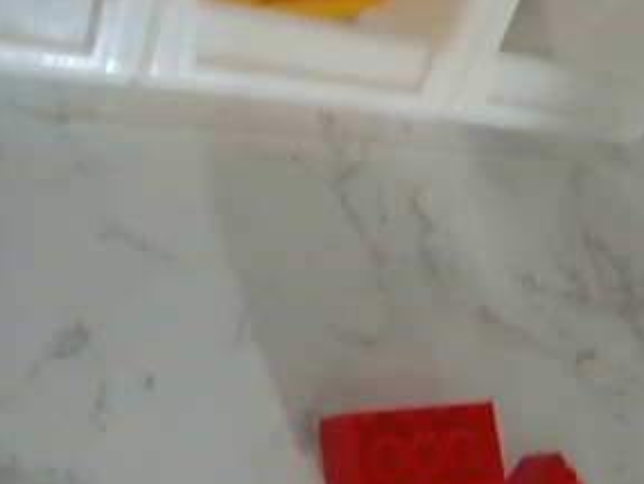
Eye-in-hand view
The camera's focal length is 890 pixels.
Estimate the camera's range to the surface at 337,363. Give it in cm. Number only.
31.2
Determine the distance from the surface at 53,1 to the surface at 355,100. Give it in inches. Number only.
4.3
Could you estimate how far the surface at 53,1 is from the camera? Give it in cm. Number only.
24.3
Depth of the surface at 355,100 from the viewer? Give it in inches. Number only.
12.3
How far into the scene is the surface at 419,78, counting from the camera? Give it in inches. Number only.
12.6
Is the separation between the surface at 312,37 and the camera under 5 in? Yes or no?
No.
